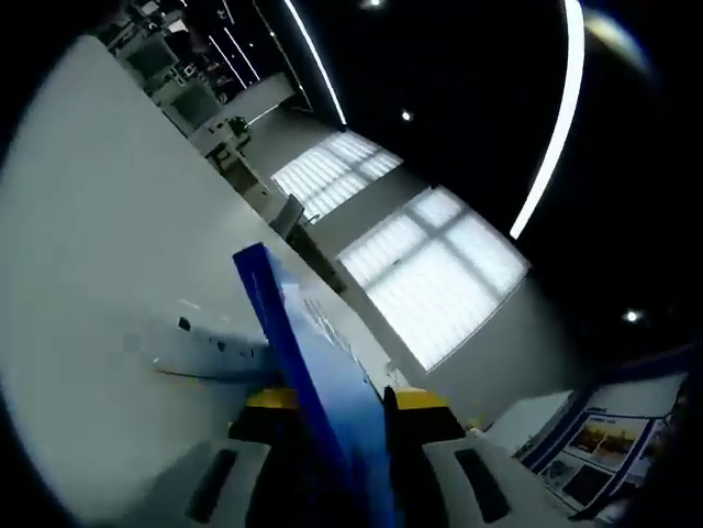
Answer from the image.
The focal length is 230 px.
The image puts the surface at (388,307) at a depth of 2.5 m.
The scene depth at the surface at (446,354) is 2.1 m.
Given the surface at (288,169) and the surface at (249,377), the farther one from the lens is the surface at (288,169).
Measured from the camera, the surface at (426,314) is 2.3 m away.
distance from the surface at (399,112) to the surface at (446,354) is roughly 3.3 m
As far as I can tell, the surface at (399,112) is 2.7 m from the camera.
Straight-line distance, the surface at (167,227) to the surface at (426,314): 2.4 m.
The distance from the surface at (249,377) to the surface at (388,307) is 2.4 m.
